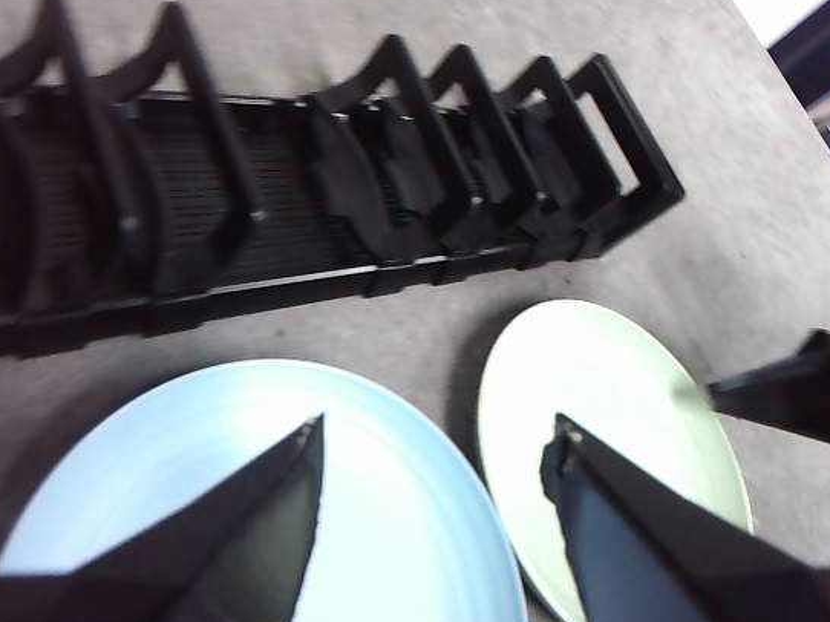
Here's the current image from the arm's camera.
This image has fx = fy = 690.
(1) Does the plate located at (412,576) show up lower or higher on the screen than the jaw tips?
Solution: lower
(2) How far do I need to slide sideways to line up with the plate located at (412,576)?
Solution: left 1.3 cm
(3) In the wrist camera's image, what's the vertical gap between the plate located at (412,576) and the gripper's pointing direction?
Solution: down 15.0 cm
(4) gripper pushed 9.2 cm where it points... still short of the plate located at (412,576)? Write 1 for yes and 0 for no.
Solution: 1
